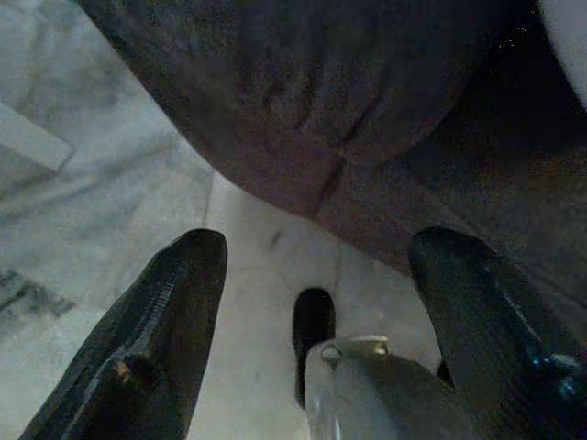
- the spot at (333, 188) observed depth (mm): 288
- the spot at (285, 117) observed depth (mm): 157
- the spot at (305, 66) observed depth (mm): 132
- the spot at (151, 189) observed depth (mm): 656
